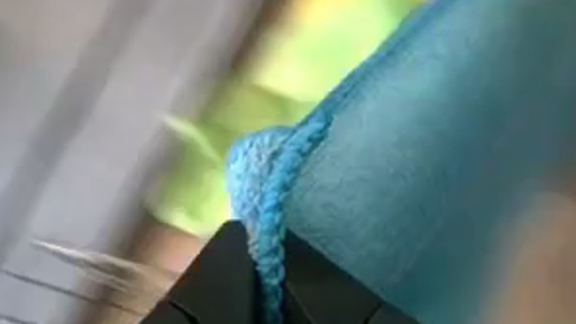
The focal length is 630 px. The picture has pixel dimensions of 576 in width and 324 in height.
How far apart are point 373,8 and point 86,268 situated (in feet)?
1.04

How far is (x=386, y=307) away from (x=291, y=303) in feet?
0.04

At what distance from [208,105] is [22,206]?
1.67m

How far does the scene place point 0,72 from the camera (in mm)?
2313

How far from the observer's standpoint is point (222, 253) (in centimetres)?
9.0

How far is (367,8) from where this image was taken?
40.5cm

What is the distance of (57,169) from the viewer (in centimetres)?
196.5

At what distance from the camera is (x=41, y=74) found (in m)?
2.19

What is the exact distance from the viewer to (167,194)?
500 mm

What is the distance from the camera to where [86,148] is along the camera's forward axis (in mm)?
1941

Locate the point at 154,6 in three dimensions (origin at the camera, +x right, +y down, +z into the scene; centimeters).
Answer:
(-45.2, -52.2, 205.7)

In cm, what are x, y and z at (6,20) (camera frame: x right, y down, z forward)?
(-115.6, -58.2, 243.5)

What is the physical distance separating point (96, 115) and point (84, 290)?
1.53 m

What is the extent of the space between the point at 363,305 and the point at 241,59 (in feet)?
1.55

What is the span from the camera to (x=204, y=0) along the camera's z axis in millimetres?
1958

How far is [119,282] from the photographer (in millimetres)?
509

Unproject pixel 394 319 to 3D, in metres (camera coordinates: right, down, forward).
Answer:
(0.011, 0.017, 0.072)
